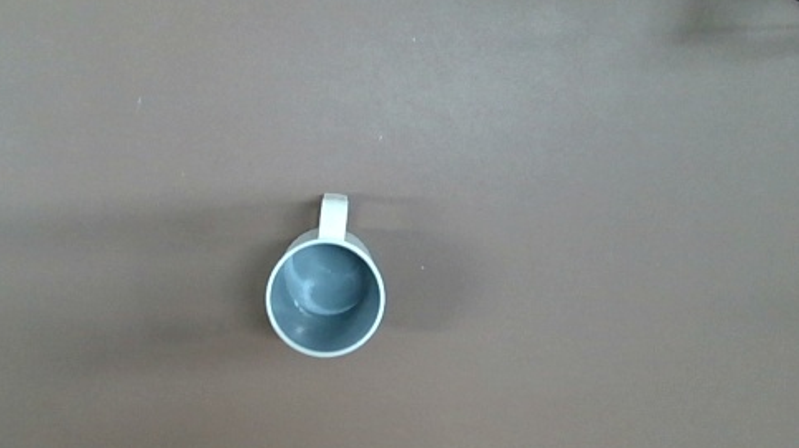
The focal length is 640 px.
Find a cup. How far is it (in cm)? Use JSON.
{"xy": [326, 298], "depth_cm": 53.8}
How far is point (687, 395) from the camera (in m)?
0.55
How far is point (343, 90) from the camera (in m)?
0.50
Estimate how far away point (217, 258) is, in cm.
53.8
